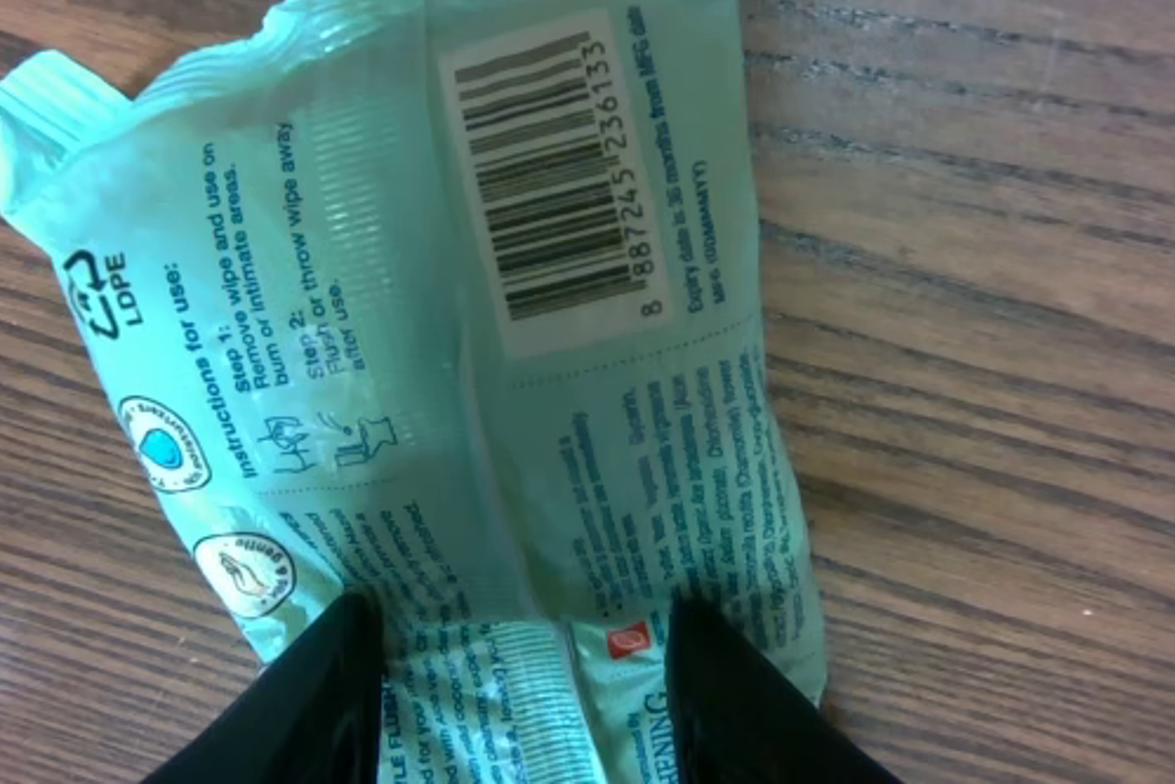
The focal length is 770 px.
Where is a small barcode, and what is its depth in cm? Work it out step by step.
Pixel: (538, 97)
Endpoints: (520, 33), (596, 337)
Size in the image = sqrt((596 - 520)^2 + (337 - 33)^2) = 313 px
Actual size ≈ 3.2 cm
Depth = focal length * actual size / size in the image = 770 * 3.2 / 313 = 7.9 cm
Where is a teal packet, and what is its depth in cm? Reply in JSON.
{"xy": [396, 234], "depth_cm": 8.1}
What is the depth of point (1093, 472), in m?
0.098
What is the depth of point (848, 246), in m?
0.094
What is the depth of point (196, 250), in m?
0.083
